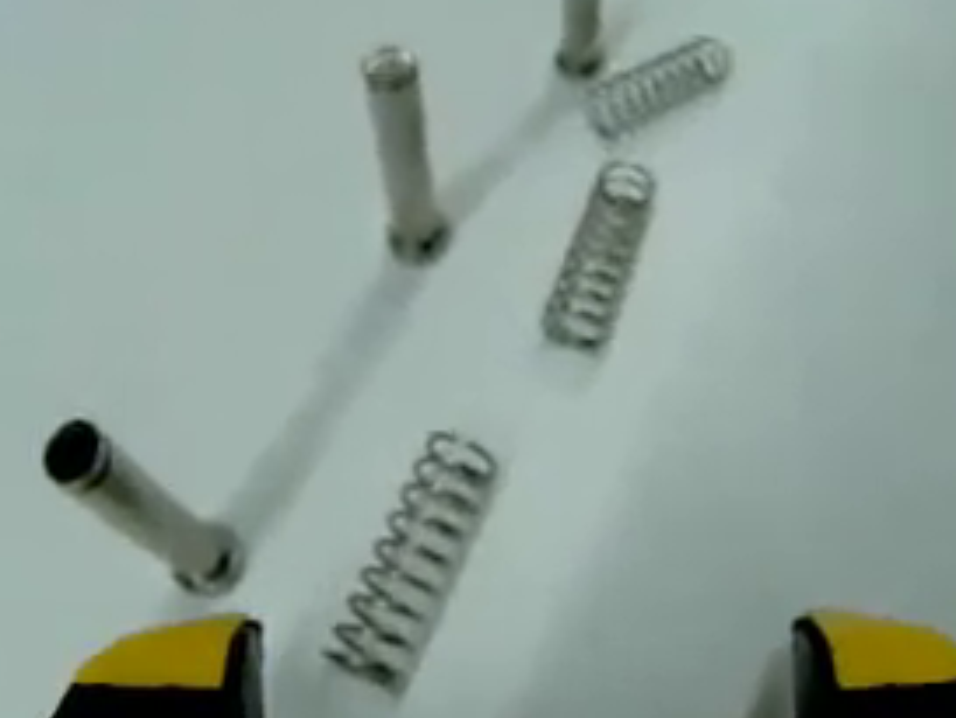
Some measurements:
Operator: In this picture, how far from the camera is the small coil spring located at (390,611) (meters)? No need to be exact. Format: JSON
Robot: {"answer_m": 0.14}
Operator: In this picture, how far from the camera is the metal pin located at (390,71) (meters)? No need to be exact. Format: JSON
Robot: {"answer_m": 0.15}
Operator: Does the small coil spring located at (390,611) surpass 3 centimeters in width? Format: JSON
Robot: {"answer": false}
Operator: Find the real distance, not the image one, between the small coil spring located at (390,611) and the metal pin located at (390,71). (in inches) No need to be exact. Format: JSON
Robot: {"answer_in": 4}
